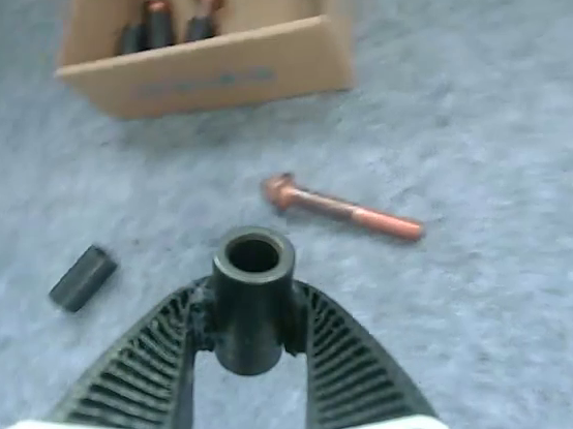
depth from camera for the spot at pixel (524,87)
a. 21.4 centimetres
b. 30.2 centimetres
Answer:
a. 21.4 centimetres
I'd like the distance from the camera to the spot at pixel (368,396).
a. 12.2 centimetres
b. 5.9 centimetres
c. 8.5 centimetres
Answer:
c. 8.5 centimetres
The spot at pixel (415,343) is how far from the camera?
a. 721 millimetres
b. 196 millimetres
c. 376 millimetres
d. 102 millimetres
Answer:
b. 196 millimetres
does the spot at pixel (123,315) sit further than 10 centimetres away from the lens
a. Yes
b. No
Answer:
a. Yes
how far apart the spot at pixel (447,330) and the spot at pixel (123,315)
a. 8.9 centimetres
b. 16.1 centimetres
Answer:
b. 16.1 centimetres
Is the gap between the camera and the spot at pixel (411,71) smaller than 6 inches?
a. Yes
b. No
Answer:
b. No
